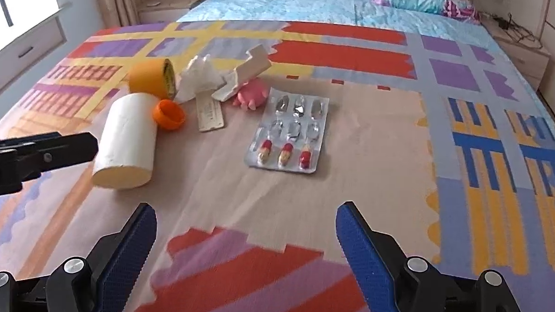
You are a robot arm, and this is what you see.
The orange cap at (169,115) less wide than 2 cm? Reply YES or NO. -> NO.
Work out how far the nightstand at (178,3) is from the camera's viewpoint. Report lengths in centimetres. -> 172.8 cm.
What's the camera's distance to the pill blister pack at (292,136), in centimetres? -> 24.6 cm.
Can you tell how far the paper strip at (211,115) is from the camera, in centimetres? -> 27.8 cm.
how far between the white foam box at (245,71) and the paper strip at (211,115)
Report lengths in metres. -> 0.055 m.
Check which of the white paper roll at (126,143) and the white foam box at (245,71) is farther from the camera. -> The white foam box.
